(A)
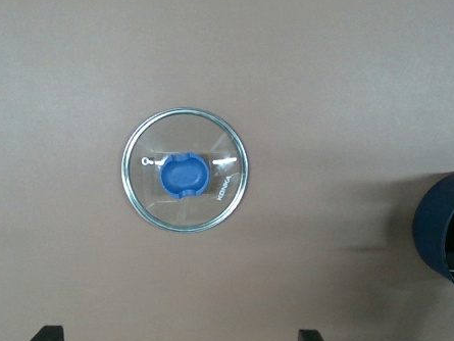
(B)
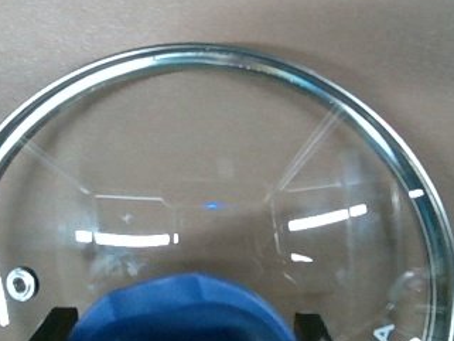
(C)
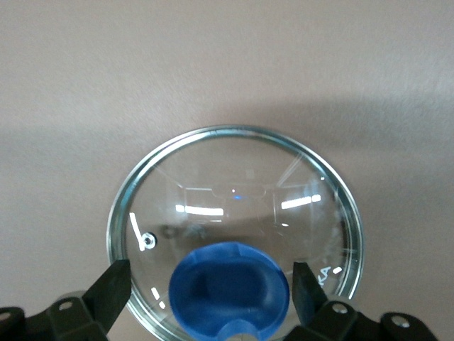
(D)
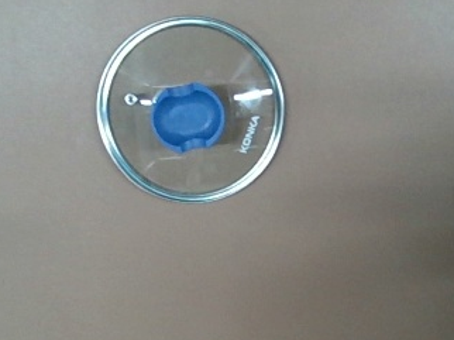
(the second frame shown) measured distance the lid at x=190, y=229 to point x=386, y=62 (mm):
88
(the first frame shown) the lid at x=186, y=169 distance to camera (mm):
491
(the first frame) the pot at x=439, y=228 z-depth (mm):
522
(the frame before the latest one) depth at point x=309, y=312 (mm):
118
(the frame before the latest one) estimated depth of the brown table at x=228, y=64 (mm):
174
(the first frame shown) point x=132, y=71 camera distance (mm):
535
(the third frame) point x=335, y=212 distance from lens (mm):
184
